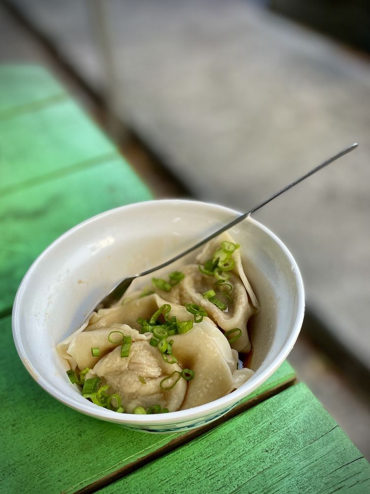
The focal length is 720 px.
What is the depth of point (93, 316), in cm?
36.9
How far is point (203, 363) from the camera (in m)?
0.341
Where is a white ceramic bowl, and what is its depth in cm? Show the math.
Location: (137, 253)
Opposite edges: (15, 307), (301, 283)
Size in pixels = √((301 - 15)² + (307 - 283)²) = 287 px
True size ≈ 14.3 cm
Depth = focal length · true size / size in pixels = 720 · 14.3 / 287 = 35.9 cm
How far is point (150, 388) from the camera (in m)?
0.336
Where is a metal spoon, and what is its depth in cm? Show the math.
Location: (129, 281)
Opposite edges: (89, 312), (357, 144)
Size in pixels = √((357 - 89)² + (312 - 144)²) = 316 px
True size ≈ 16.6 cm
Depth = focal length · true size / size in pixels = 720 · 16.6 / 316 = 37.8 cm
